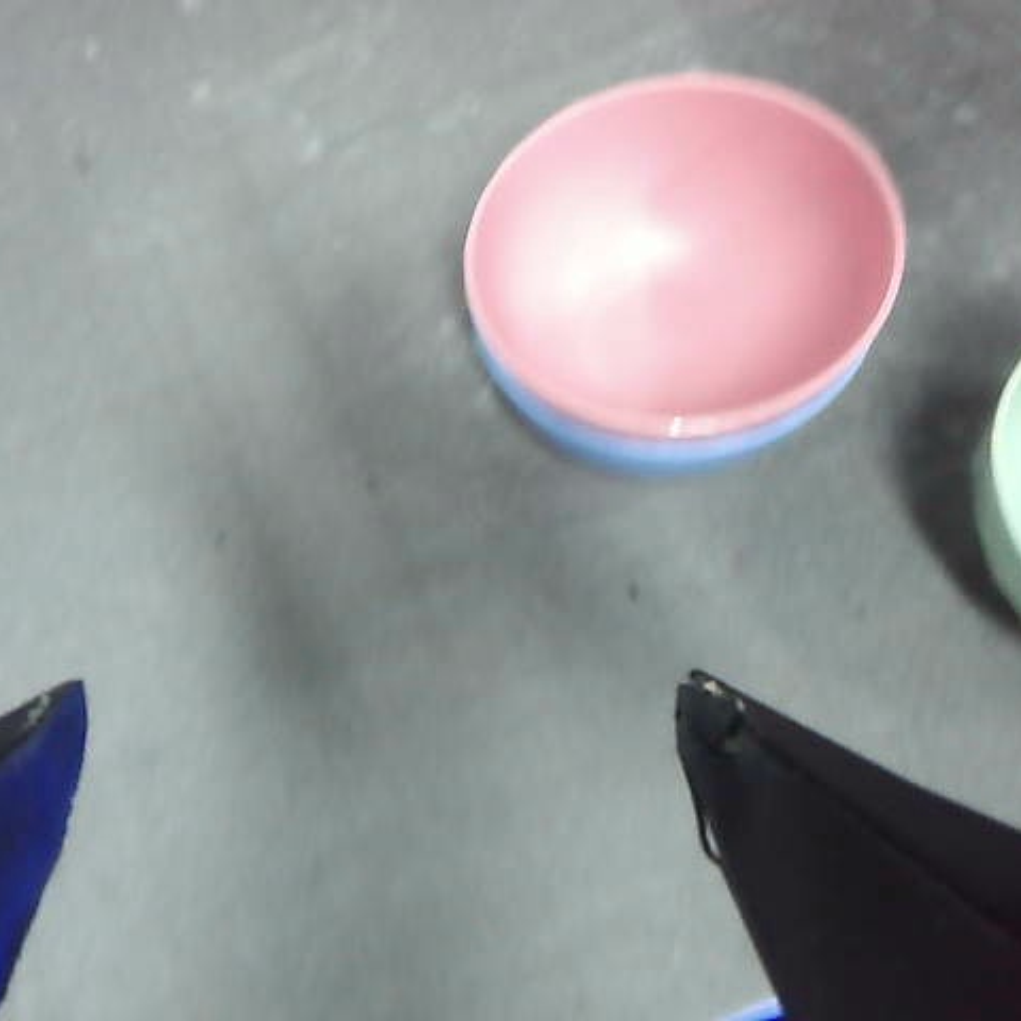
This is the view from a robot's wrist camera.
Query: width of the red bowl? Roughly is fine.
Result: 16 centimeters
